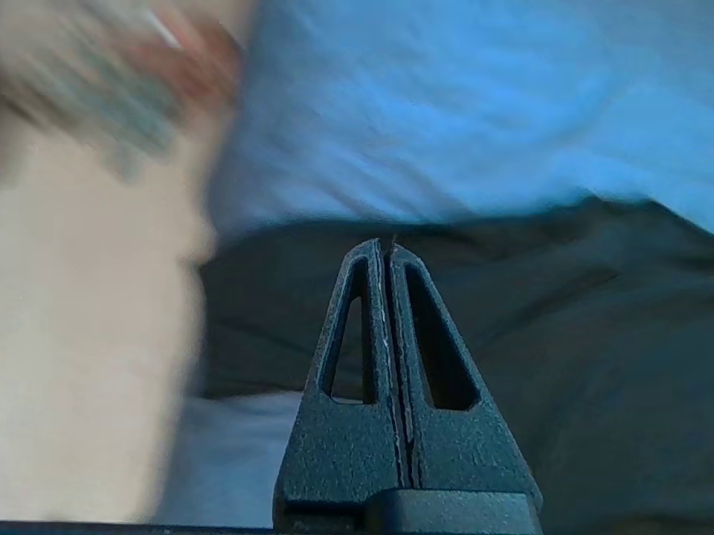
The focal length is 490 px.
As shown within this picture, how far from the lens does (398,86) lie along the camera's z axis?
0.500 metres

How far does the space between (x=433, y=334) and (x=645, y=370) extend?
0.425m

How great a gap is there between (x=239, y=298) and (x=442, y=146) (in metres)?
0.249

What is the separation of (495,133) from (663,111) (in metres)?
0.232

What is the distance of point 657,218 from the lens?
1.646 ft

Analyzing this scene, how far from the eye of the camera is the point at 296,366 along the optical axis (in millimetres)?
366

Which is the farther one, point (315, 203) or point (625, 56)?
point (625, 56)

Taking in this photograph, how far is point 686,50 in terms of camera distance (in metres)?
0.631

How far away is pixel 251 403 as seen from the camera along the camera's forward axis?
1.229 feet

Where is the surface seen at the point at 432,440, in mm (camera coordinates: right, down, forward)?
(12, 28, 78)

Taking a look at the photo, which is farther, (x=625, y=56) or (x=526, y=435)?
(x=625, y=56)

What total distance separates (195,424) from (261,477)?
0.080 metres

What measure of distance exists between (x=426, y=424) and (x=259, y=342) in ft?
1.027

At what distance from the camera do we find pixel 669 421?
0.430 m

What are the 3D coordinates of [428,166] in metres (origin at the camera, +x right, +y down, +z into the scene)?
(0.068, -0.098, 0.470)

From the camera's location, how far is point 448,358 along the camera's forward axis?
0.097 m

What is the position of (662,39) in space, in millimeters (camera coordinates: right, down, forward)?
(392, -294, 631)

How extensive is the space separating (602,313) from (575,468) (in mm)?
141

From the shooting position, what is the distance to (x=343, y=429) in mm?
78

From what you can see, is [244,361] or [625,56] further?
[625,56]

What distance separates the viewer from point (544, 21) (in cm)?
59.2
